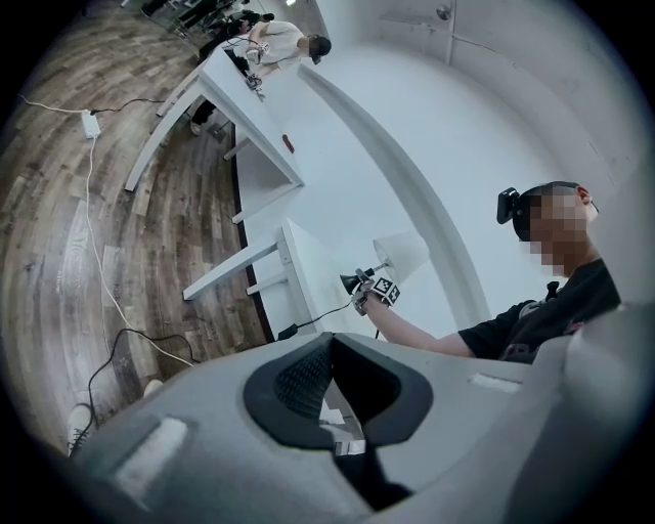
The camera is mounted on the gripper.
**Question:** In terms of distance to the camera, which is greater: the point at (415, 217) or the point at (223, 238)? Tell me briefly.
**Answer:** My answer is the point at (223, 238).

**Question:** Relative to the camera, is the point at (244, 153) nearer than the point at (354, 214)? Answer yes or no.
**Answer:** No

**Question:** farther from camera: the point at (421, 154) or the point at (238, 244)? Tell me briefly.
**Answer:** My answer is the point at (238, 244).

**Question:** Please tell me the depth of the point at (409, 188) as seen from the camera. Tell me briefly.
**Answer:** Around 94.5 centimetres.

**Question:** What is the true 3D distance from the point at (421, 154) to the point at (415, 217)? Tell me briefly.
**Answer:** Close to 42.4 centimetres.

